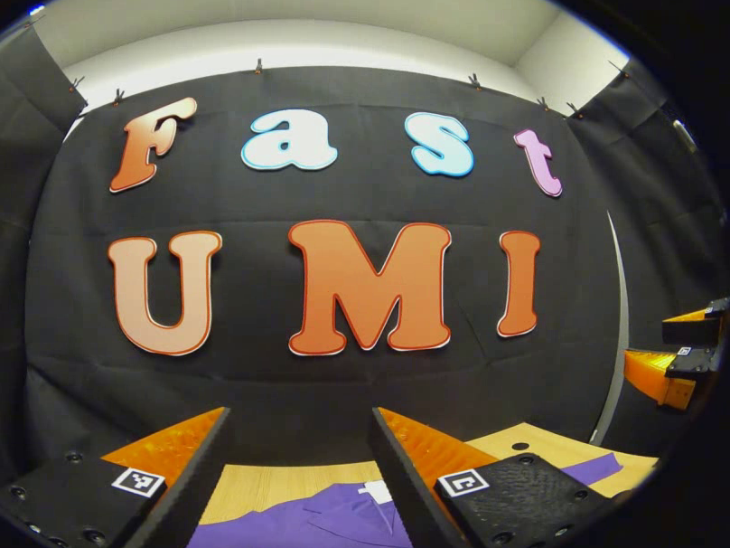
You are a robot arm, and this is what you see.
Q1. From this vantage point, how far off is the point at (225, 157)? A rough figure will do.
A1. 65 centimetres

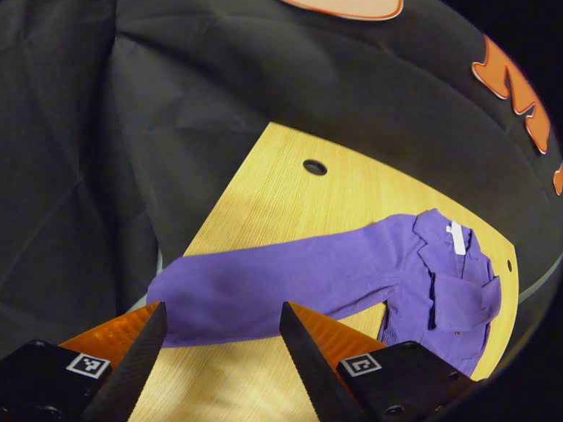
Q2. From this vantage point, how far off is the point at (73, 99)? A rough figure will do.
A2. 30 centimetres

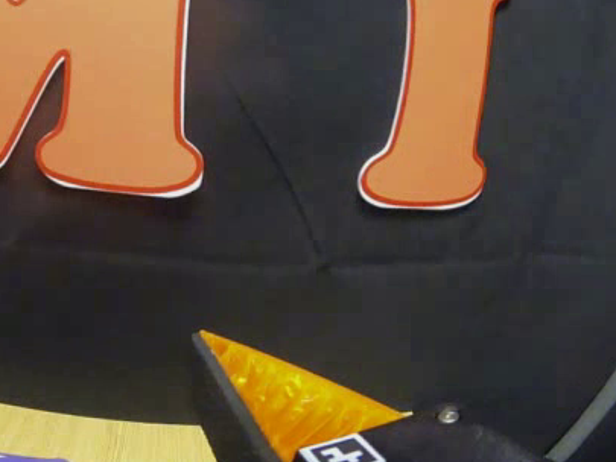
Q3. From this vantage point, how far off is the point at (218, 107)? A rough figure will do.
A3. 40 centimetres

